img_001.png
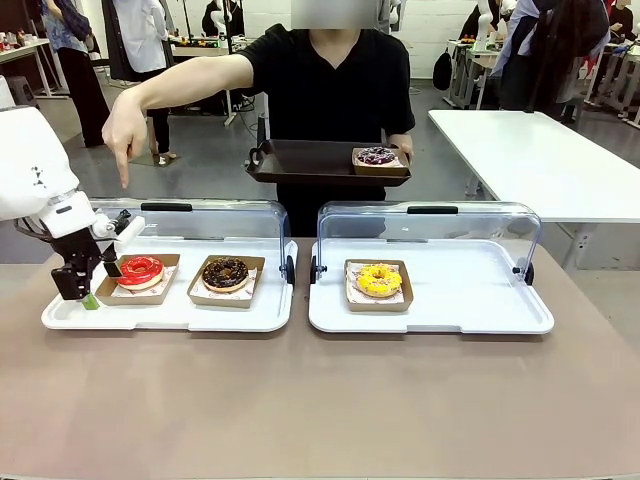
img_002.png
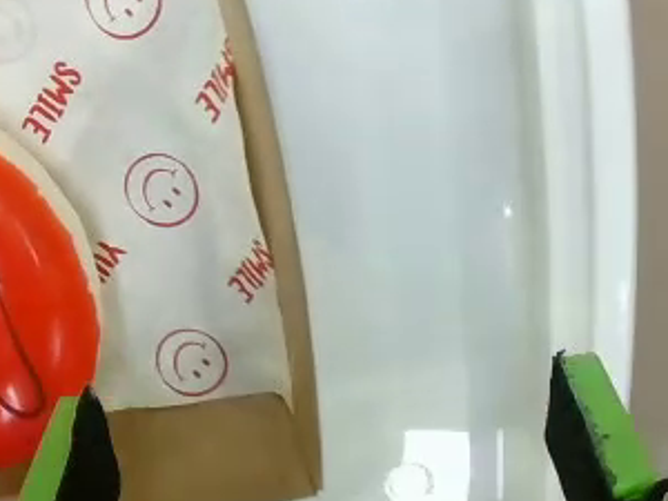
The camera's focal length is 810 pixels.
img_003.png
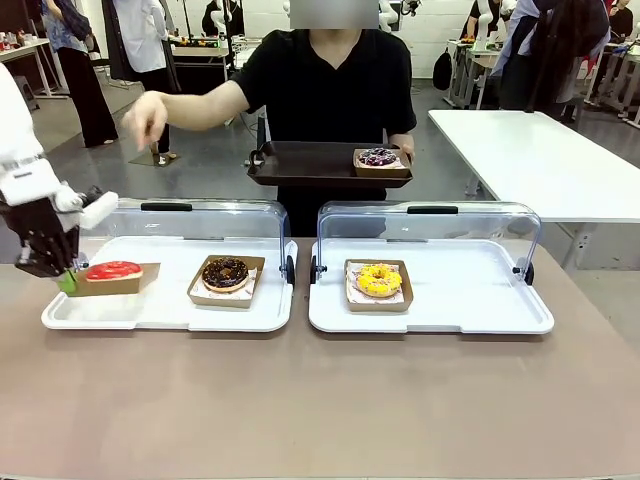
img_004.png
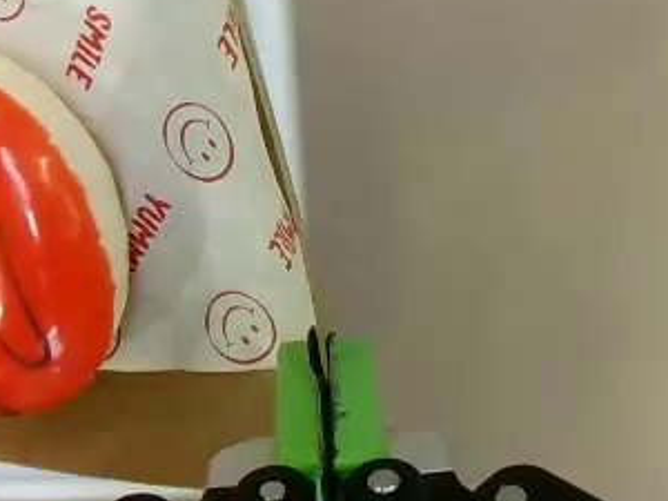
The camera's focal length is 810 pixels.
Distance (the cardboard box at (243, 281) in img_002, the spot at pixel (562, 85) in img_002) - 0.08 m.
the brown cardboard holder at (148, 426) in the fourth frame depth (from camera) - 0.19 m.
